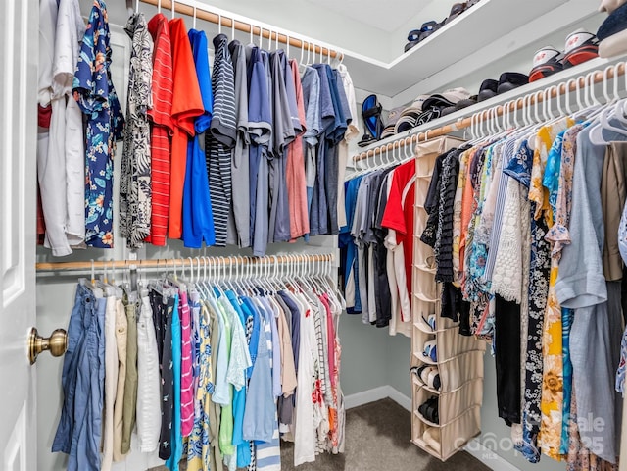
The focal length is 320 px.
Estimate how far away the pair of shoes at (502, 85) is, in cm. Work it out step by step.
Edge pixels: (477, 95), (527, 76)
Real size ≈ 23.6 cm
Size in the image = sqrt((527 - 477)^2 + (95 - 76)^2) = 53 px
Distance = focal length * real size / size in the image = 320 * 23.6 / 53 = 142.5 cm
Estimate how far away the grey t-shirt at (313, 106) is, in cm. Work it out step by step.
Edge pixels: (310, 65), (313, 146)
Real size ≈ 37.1 cm
Size in the image = sqrt((313 - 310)^2 + (146 - 65)^2) = 81 px
Distance = focal length * real size / size in the image = 320 * 37.1 / 81 = 146.6 cm
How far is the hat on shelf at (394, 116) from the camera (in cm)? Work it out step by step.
Edge pixels: (404, 106), (385, 126)
Real size ≈ 18.4 cm
Size in the image = sqrt((404 - 385)^2 + (126 - 106)^2) = 28 px
Distance = focal length * real size / size in the image = 320 * 18.4 / 28 = 210.3 cm
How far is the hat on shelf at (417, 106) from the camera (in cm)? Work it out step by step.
Edge pixels: (400, 115), (429, 95)
Real size ≈ 20.8 cm
Size in the image = sqrt((429 - 400)^2 + (115 - 95)^2) = 35 px
Distance = focal length * real size / size in the image = 320 * 20.8 / 35 = 190.2 cm
